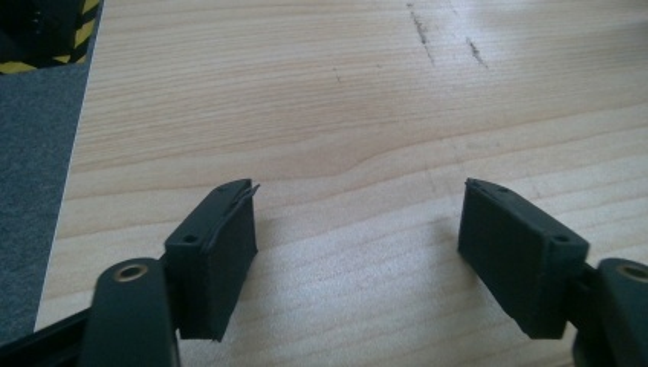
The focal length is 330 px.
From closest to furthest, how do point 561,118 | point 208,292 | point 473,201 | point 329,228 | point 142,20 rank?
1. point 208,292
2. point 473,201
3. point 329,228
4. point 561,118
5. point 142,20

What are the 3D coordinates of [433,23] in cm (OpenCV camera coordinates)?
(5.2, -7.6, 15.7)

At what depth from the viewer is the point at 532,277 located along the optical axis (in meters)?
0.066

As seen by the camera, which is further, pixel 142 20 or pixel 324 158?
pixel 142 20

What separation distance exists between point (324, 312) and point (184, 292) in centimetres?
4.5

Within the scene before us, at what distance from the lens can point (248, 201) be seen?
0.282 ft

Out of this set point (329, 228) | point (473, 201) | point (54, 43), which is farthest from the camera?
point (54, 43)

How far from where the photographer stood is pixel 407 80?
0.458 feet

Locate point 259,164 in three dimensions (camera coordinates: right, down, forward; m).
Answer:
(-0.024, -0.007, 0.121)

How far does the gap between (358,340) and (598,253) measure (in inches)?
3.19

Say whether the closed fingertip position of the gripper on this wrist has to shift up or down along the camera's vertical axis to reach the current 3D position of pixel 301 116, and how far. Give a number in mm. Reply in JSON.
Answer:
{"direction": "up", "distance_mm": 34}

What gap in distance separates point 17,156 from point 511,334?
118.6 centimetres

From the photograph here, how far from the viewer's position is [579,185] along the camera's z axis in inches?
4.54

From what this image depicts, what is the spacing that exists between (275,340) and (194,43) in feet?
0.431

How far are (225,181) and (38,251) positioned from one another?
91.2 centimetres

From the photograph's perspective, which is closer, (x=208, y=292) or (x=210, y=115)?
(x=208, y=292)

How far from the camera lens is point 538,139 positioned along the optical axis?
0.410 ft

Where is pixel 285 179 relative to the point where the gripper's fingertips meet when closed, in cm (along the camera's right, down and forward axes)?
(-2.4, -0.9, 0.4)

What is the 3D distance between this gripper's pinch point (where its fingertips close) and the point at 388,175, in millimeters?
17

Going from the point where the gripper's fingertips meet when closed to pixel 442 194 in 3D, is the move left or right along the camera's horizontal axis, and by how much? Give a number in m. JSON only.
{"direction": "right", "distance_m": 0.031}

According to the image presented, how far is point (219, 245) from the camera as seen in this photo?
0.223 feet

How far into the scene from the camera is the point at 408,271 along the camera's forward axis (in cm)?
10.2

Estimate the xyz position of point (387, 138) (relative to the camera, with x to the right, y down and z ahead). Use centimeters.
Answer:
(2.4, -1.7, 12.6)

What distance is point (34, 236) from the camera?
779mm

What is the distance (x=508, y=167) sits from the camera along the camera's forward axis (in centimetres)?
11.9

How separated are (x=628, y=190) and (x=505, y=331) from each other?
0.070 metres
